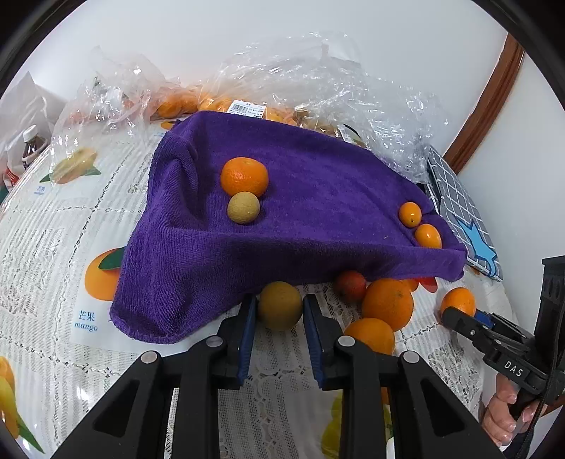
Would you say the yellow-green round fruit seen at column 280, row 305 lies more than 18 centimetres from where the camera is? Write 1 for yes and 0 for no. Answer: 0
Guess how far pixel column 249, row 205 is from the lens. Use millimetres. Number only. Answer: 153
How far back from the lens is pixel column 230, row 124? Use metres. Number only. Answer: 0.234
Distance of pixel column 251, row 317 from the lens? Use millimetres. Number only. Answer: 98
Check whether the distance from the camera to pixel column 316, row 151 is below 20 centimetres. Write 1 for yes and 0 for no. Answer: 0
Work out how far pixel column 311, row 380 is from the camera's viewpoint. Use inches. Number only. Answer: 4.2
